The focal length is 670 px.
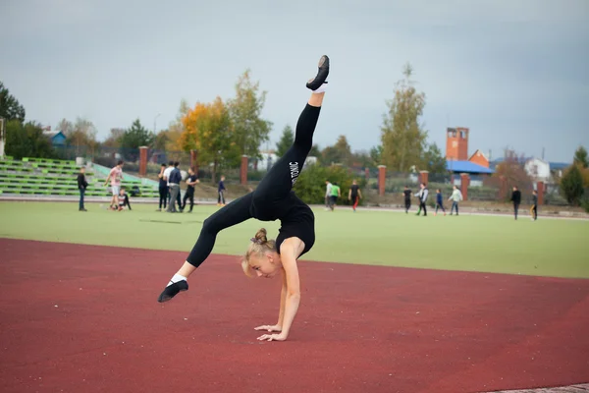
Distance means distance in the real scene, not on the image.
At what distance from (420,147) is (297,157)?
7131 cm

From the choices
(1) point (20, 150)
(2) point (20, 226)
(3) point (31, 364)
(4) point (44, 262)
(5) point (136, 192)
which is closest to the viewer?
(3) point (31, 364)

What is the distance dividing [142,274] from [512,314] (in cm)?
497

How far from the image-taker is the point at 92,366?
474cm

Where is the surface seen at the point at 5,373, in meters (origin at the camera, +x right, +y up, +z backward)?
(-1.92, -1.18, -4.48)

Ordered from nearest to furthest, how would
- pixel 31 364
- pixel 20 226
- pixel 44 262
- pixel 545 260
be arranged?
pixel 31 364 → pixel 44 262 → pixel 545 260 → pixel 20 226

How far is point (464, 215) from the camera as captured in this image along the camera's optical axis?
39375mm

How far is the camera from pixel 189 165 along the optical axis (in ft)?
200

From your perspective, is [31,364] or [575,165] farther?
[575,165]

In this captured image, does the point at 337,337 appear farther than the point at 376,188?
No

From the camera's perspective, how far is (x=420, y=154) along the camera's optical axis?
76000mm

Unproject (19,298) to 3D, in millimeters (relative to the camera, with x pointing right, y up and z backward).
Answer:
(-2976, -1098, -7277)

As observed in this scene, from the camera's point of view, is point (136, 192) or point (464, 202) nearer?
point (136, 192)

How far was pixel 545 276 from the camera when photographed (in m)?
10.8

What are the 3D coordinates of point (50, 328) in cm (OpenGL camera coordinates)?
(-214, -116, -590)

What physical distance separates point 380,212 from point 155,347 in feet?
114

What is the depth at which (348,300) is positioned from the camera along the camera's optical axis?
8.01 m

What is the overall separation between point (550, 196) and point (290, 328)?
183ft

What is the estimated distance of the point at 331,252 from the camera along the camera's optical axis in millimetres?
13844

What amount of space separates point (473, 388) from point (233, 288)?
449 cm

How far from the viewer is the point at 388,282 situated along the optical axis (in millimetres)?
9523

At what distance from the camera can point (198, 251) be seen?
6137mm

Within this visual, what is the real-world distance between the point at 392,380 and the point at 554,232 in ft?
70.3
